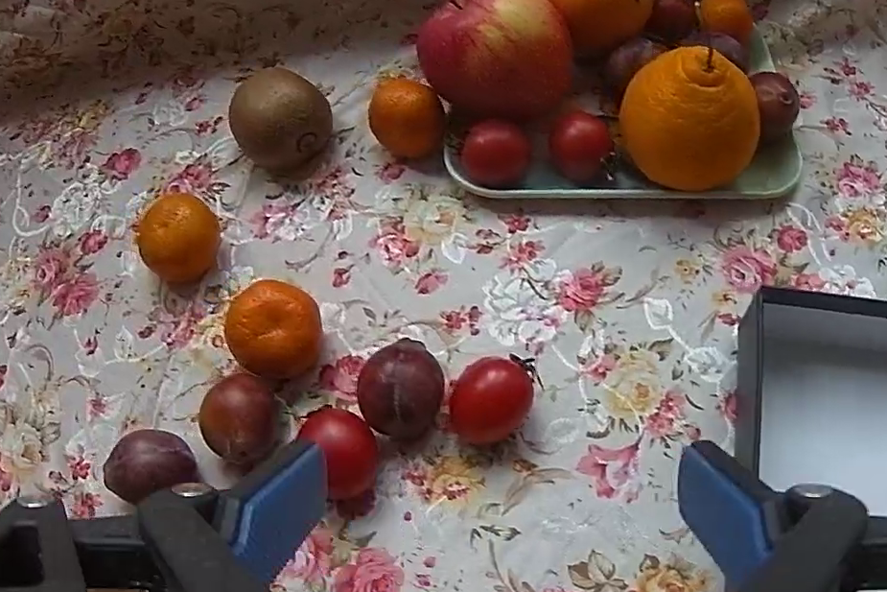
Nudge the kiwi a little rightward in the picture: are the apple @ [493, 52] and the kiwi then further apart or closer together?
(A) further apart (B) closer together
(B)
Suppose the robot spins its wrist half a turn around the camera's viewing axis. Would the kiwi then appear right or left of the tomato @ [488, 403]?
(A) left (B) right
(B)
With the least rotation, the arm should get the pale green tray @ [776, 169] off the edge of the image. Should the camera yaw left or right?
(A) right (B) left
(B)
